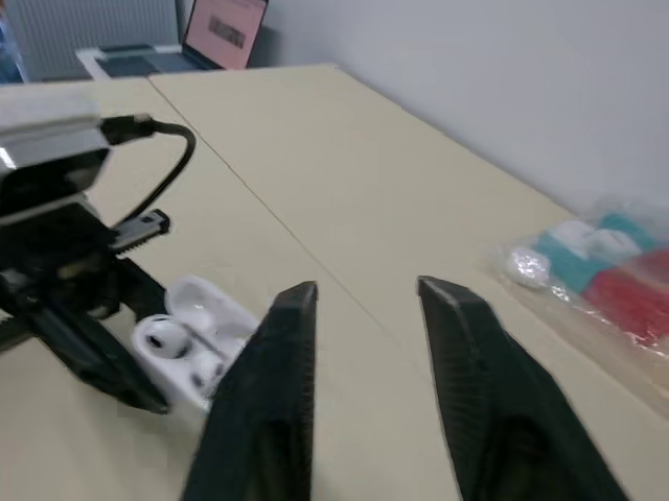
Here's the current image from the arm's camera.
what depth is the spot at 159,323 at Answer: 169 millimetres
dist the spot at 300,289 to the spot at 537,241? Answer: 456 millimetres
Distance from camera to the spot at 300,289: does it exceed 200 millimetres? Answer: no
how much farther is the spot at 628,241 compared to the spot at 471,334 Answer: 383 millimetres
Compute the norm of the vector from the spot at 601,271 to the spot at 471,334. Answer: 436 millimetres
The spot at 355,299 — depth? Answer: 371 millimetres
What's the distance between the spot at 355,299 and the spot at 628,241? Answer: 325 millimetres
